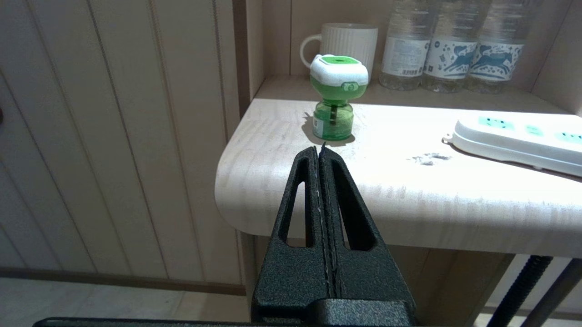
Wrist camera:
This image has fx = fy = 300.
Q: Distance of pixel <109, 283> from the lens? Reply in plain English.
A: The depth at pixel <109, 283> is 40.3 inches.
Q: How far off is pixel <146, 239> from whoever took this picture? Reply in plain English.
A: Pixel <146, 239> is at a depth of 35.7 inches.
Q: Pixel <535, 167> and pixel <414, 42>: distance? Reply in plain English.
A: As the crow flies, pixel <535, 167> to pixel <414, 42> is 10.2 inches.
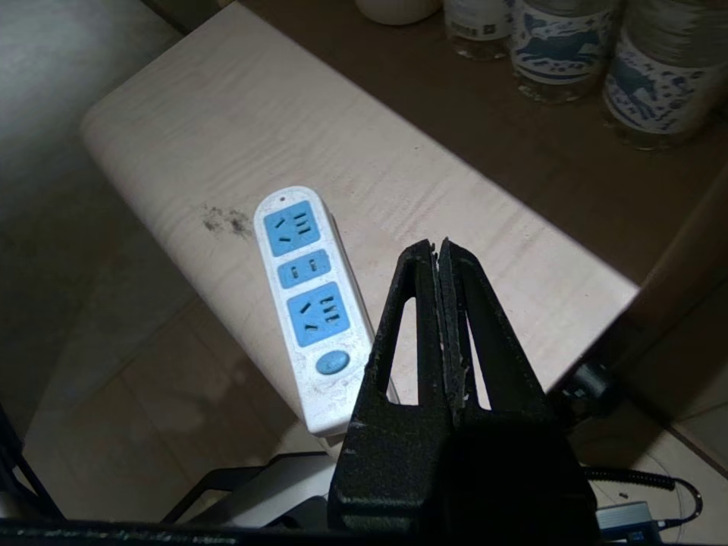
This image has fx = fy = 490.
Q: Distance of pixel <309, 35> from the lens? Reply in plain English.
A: The depth at pixel <309, 35> is 18.4 inches.
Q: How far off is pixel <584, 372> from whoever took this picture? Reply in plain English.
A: Pixel <584, 372> is at a depth of 11.3 inches.
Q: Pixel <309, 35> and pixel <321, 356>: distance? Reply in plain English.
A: As the crow flies, pixel <309, 35> to pixel <321, 356> is 13.0 inches.
